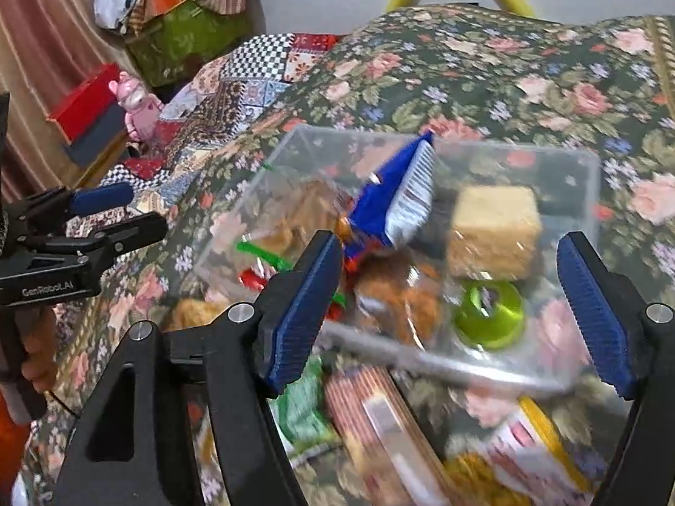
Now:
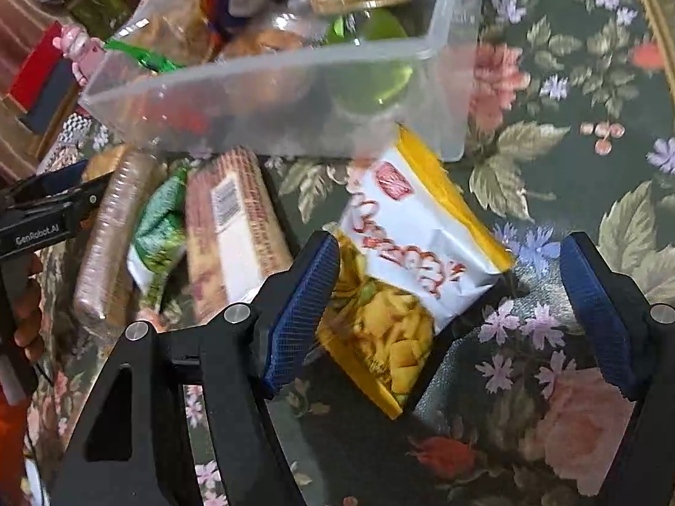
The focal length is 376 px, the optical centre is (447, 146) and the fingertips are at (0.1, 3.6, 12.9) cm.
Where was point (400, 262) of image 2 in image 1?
[522, 479]
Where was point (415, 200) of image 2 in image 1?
[538, 450]
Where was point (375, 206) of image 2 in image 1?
[510, 448]
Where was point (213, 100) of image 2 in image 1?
[358, 338]
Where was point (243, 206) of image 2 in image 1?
[403, 429]
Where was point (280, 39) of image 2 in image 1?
[423, 295]
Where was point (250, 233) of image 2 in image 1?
[417, 451]
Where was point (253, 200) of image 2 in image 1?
[407, 421]
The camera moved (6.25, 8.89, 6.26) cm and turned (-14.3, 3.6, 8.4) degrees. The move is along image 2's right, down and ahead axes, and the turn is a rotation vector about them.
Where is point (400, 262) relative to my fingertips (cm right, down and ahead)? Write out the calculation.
Same point in image 1: (522, 479)
Lens distortion: too large to triangulate
Depth ~ 10.2 cm
Right of the camera ~ -1.3 cm
Down from the camera ~ 3.3 cm
From the fingertips = (right, down, depth) - fingertips = (-1.3, 3.3, 10.2) - (0.1, 3.6, 12.9) = (-1.4, -0.3, -2.7) cm
Between the fingers? maybe
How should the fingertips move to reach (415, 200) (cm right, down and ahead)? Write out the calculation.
Same point in image 1: (538, 450)
Lens distortion: too large to triangulate
Depth ~ 11.2 cm
Right of the camera = (x - centre x) * depth / focal length = (415 - 447) * 11.2 / 376 = -1.0 cm
Down from the camera = (y - centre y) * depth / focal length = (200 - 146) * 11.2 / 376 = 1.6 cm
From the fingertips = (right, down, depth) - fingertips = (-1.0, 1.6, 11.2) - (0.1, 3.6, 12.9) = (-1.1, -2.0, -1.7) cm
Between the fingers? no
